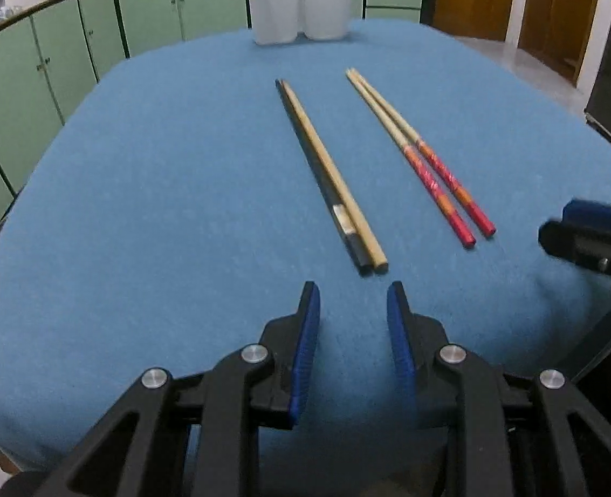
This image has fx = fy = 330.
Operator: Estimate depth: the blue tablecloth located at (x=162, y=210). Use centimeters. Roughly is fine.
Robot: ~19 centimeters
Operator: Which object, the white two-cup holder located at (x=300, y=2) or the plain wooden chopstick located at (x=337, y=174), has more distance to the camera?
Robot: the white two-cup holder
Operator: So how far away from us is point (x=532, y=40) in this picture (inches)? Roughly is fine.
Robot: ~76 inches
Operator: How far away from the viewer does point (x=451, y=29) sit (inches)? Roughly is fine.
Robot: ~83 inches
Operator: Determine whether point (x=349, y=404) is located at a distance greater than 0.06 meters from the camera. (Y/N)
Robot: Y
